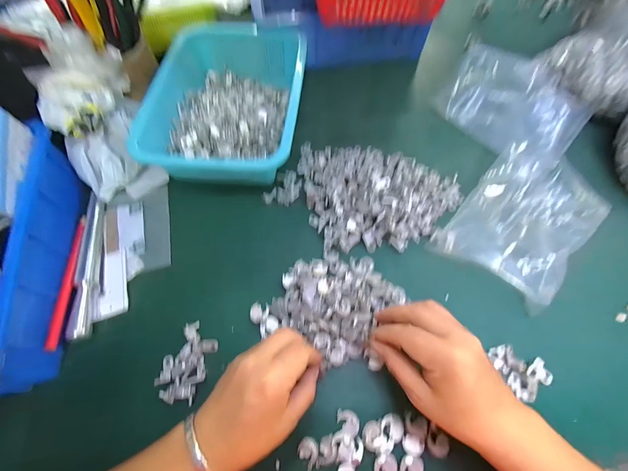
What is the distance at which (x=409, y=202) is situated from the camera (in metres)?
0.385

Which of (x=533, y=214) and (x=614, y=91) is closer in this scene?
(x=533, y=214)

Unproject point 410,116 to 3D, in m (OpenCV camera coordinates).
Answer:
(0.152, -0.187, 0.472)

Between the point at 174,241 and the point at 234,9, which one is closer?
the point at 174,241

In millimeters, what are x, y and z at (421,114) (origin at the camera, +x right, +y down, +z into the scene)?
(168, -190, 470)

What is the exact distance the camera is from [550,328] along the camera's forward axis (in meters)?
0.419

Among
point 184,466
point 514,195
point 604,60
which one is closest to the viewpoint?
point 184,466

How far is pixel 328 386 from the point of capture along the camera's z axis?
0.985 ft

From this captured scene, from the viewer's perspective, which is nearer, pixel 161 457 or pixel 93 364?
pixel 161 457

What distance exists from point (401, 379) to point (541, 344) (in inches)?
11.84

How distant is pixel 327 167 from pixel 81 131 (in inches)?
11.70

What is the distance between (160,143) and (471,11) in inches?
24.71

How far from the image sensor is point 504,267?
0.314 metres

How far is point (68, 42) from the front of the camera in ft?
1.087

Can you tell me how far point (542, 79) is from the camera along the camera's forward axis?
46.4 cm

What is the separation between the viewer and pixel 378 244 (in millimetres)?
370

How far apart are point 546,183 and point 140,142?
1.574 feet

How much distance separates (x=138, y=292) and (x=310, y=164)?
0.266 meters

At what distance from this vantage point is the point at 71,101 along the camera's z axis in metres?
0.351

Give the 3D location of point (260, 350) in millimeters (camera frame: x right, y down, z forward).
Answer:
(-44, 94, 245)

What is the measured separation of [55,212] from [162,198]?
112 millimetres

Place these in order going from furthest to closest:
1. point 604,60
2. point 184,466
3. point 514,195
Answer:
point 604,60 → point 514,195 → point 184,466

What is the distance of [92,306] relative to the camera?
334 millimetres
